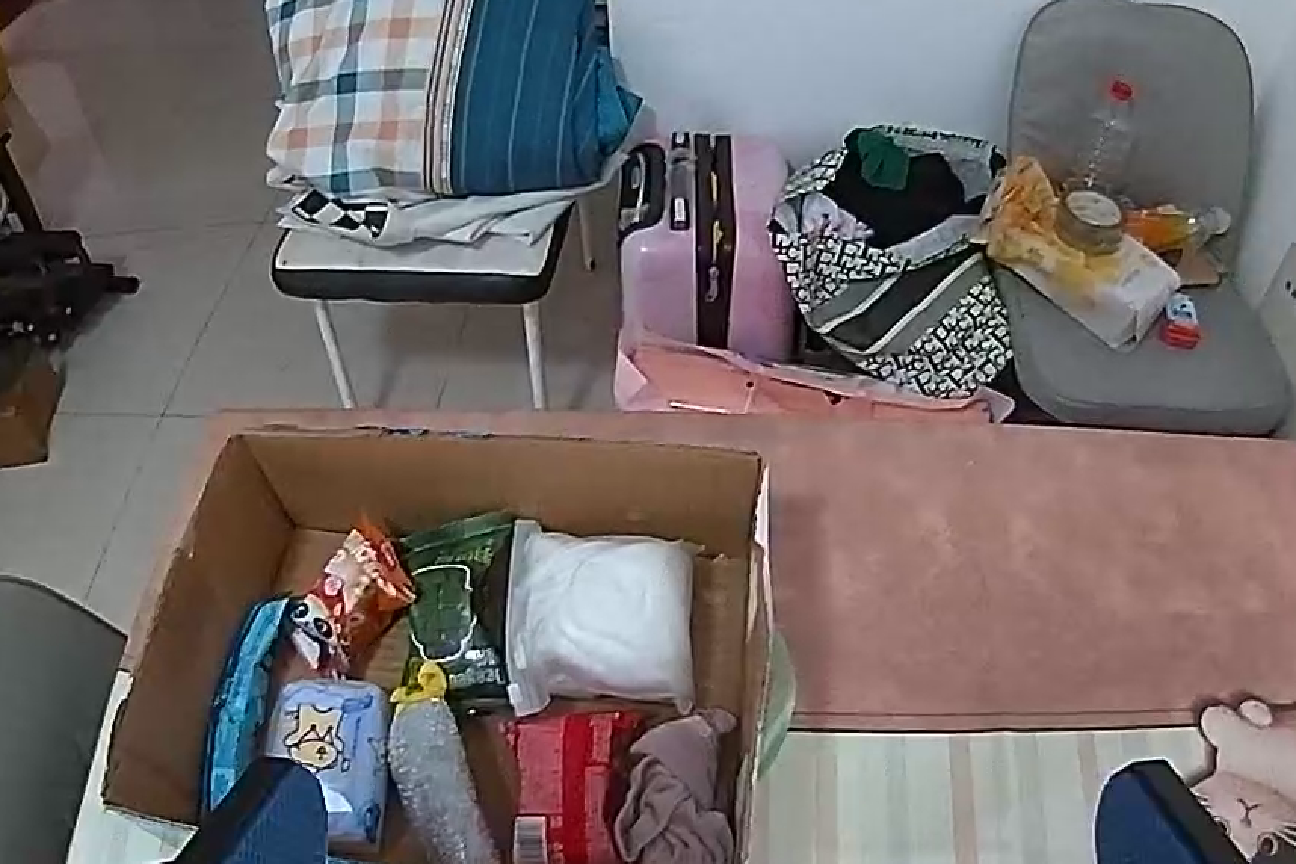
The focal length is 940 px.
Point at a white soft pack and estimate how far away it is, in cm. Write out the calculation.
Pixel: (603, 617)
Opposite edges: (505, 617), (692, 619)
Apparent size = sqrt((692 - 505)^2 + (619 - 617)^2) = 187 px
True size: about 10.8 cm
Depth = focal length * true size / apparent size = 940 * 10.8 / 187 = 54.3 cm
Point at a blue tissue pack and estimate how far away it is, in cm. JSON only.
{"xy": [331, 752], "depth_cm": 49.3}
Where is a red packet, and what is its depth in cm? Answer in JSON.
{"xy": [565, 783], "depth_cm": 47.9}
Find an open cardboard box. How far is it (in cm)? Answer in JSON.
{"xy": [172, 639], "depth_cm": 47.4}
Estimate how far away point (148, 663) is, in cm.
44.8
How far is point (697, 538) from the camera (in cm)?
59.1
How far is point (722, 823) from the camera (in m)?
0.456
